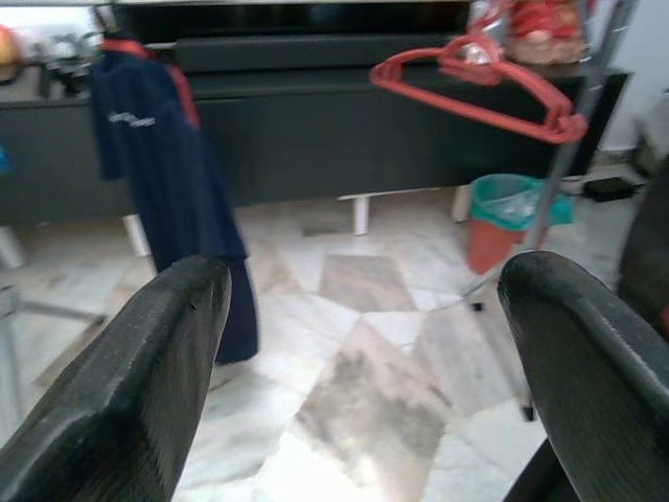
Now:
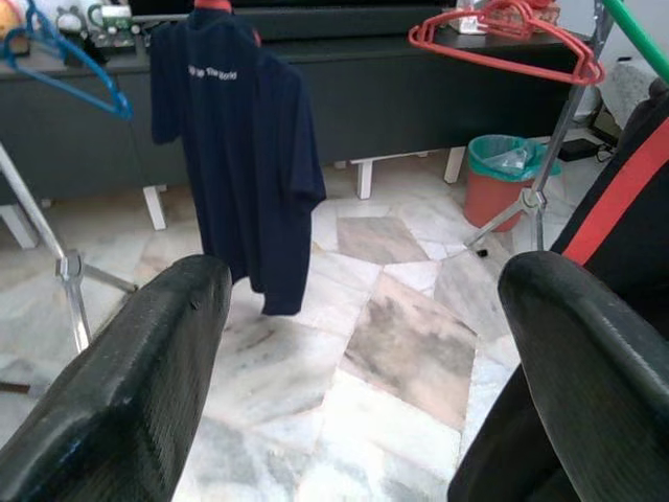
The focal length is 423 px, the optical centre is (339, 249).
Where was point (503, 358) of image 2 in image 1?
[476, 438]
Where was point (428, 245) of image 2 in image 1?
[418, 292]
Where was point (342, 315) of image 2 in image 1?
[305, 367]
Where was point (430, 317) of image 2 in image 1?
[401, 379]
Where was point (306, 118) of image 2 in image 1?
[205, 176]
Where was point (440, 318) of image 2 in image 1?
[413, 381]
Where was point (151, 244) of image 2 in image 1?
[130, 271]
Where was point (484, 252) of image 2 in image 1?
[479, 306]
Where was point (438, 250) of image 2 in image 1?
[428, 299]
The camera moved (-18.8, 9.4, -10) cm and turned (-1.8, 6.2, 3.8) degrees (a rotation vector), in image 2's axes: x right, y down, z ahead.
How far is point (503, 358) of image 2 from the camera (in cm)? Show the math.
In image 1: (476, 438)
Lens distortion: small
With the camera's turn undone = (476, 438) rotated by (1.8, -6.2, -3.8) degrees = (437, 409)
Shift in x = 437 - 503 = -66 px
Pixels from centre = 437 - 339 = 98 px
Depth = (focal length * move right - pixels from centre * move ahead) / shift = (423 * (-18.8) - 98 * (-10)) / (-66) = (-7952.4 - (-980)) / (-66) = -6972.4 / (-66) = 105.6 cm
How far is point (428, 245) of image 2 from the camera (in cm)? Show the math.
In image 1: (418, 292)
Lens distortion: small
With the camera's turn undone = (418, 292) rotated by (1.8, -6.2, -3.8) degrees = (373, 274)
Shift in x = 373 - 428 = -55 px
Pixels from centre = 373 - 339 = 34 px
Depth = (focal length * move right - pixels from centre * move ahead) / shift = (423 * (-18.8) - 34 * (-10)) / (-55) = (-7952.4 - (-340)) / (-55) = -7612.4 / (-55) = 138.4 cm
